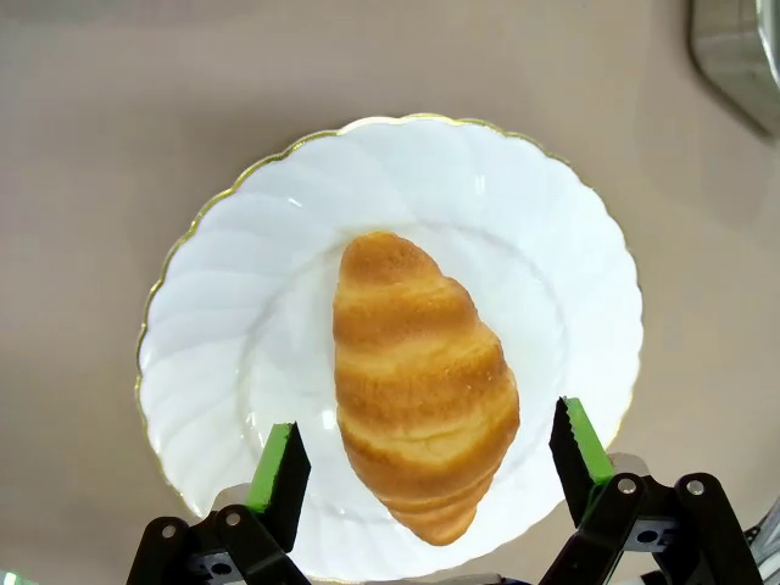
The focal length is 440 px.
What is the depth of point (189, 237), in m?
0.136
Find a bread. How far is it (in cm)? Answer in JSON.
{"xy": [421, 384], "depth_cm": 13.9}
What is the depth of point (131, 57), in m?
0.121
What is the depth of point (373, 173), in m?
0.144
